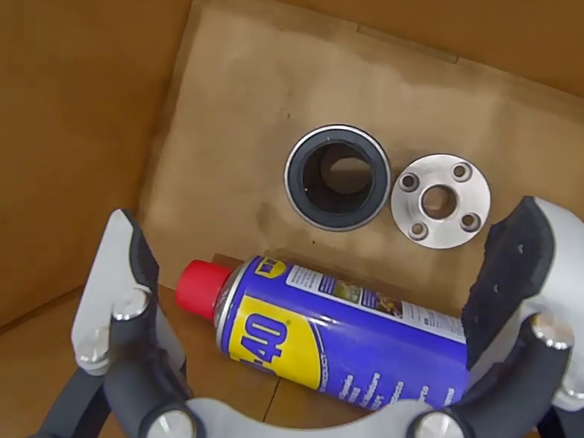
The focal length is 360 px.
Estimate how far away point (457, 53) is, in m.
0.204
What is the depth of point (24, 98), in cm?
14.8
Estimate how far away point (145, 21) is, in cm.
20.0
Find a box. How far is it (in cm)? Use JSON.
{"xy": [107, 11], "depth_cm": 17.3}
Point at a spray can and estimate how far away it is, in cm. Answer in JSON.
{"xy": [365, 348], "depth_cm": 18.2}
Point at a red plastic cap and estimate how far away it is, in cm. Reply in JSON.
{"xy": [200, 285], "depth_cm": 21.1}
